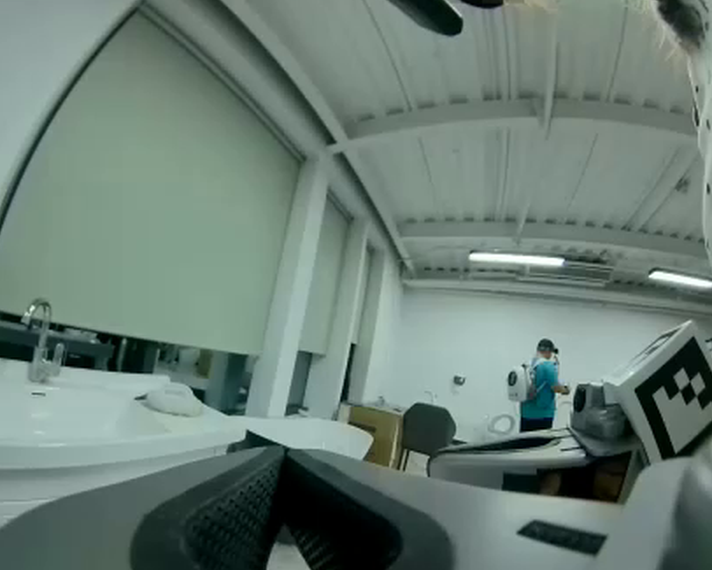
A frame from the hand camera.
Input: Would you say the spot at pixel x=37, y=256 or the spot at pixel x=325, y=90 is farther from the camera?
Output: The spot at pixel x=325, y=90.
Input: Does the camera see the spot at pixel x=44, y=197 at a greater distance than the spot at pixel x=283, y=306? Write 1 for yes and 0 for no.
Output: 0
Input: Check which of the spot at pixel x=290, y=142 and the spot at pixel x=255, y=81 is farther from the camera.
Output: The spot at pixel x=290, y=142.
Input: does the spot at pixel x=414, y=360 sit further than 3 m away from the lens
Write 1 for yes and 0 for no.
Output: 1
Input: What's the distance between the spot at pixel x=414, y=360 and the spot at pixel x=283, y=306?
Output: 3.20 m.
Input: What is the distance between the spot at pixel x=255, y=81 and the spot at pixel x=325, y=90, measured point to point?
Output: 0.59 m.
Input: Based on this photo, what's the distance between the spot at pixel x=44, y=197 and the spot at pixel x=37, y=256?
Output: 0.23 m.
